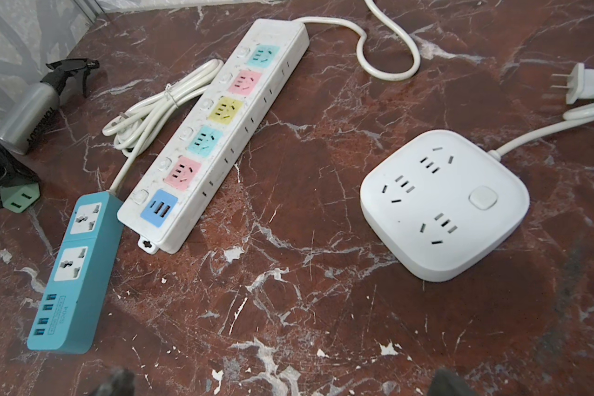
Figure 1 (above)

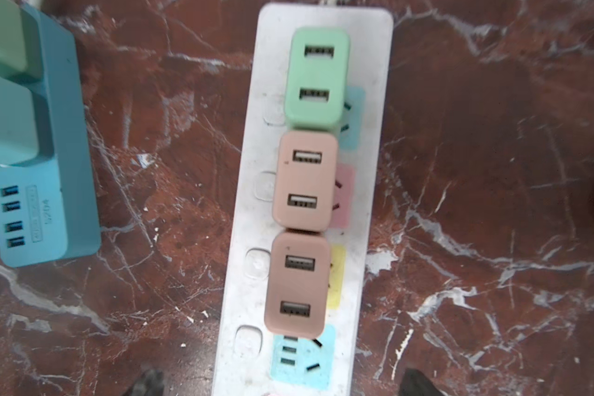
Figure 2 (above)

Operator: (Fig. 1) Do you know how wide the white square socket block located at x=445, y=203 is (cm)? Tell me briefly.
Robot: Looks like 10.4cm.
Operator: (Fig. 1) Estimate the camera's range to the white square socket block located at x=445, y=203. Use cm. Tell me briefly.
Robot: About 23.8cm from the camera.
